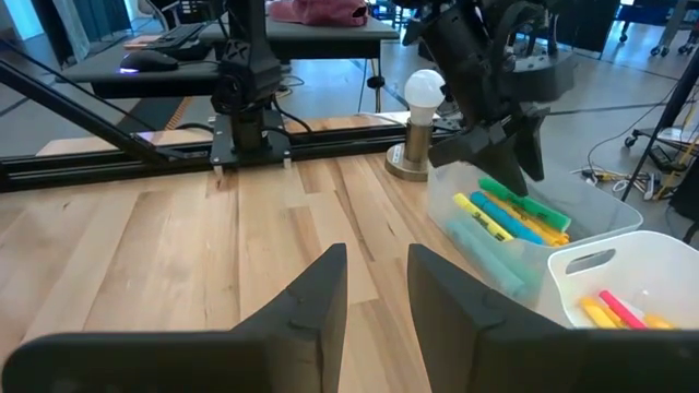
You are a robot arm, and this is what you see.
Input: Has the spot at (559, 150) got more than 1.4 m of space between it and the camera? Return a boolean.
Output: true
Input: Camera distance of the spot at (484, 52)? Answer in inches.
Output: Maybe 13.4 in.
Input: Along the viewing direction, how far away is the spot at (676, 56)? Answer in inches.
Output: It's roughly 180.7 in from the lens.
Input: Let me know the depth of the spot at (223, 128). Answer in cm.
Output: 62.5 cm from the camera.
